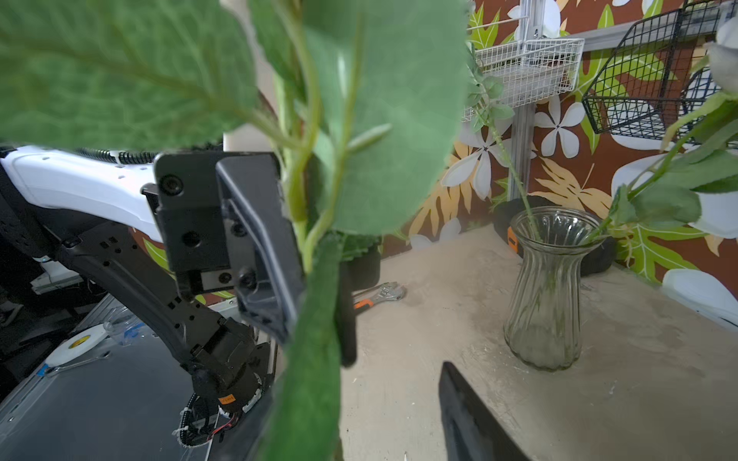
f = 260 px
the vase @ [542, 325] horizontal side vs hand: Right
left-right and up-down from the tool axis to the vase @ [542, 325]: 0.237 m right; 0.180 m down
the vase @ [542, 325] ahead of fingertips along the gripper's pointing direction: 0.202 m
